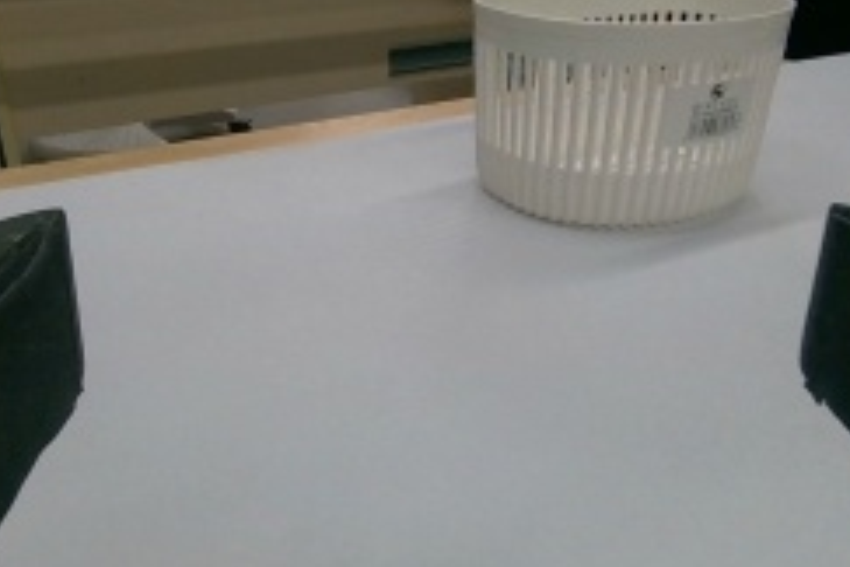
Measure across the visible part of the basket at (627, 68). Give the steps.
Actual size: about 14.0 cm
Edge pixels: (477, 25), (766, 98)
Size in the image = sqrt((766 - 477)^2 + (98 - 25)^2) = 298 px
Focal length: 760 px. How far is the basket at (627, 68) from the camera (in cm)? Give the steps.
Distance = focal length * actual size / size in the image = 760 * 14.0 / 298 = 35.7 cm
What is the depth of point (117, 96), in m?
1.459
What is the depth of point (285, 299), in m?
0.317
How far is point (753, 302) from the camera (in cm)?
30.7
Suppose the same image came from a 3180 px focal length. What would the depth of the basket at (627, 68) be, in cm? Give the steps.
Distance = focal length * actual size / size in the image = 3180 * 14.0 / 298 = 149.4 cm
